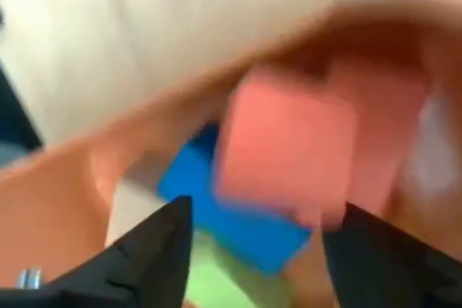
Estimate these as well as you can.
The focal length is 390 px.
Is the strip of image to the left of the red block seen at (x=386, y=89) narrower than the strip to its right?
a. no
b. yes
a
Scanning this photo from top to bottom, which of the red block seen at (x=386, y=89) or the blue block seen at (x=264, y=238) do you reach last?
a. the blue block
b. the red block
a
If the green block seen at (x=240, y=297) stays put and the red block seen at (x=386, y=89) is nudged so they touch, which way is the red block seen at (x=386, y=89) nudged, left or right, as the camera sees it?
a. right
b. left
b
